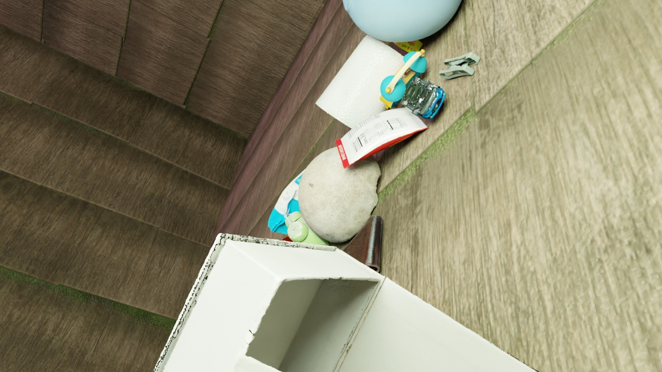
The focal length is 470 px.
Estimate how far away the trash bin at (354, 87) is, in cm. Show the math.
Edges: (393, 48), (338, 121)
Physical span ≈ 17.7 cm
Apparent span = sqrt((393 - 338)^2 + (121 - 48)^2) = 91 px
Distance from the camera = focal length * physical span / apparent span = 470 * 17.7 / 91 = 91.4 cm
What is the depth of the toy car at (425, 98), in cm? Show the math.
Edges: (405, 90), (441, 106)
Physical span ≈ 6.1 cm
Apparent span = sqrt((441 - 405)^2 + (106 - 90)^2) = 39 px
Distance from the camera = focal length * physical span / apparent span = 470 * 6.1 / 39 = 73.5 cm
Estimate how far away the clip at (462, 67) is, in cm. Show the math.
Edges: (440, 70), (477, 64)
Physical span ≈ 5.4 cm
Apparent span = sqrt((477 - 440)^2 + (70 - 64)^2) = 37 px
Distance from the camera = focal length * physical span / apparent span = 470 * 5.4 / 37 = 68.6 cm
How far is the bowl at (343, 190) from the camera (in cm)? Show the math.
Edges: (335, 147), (335, 243)
Physical span ≈ 16.9 cm
Apparent span = 243 - 147 = 96 px
Distance from the camera = focal length * physical span / apparent span = 470 * 16.9 / 96 = 82.7 cm
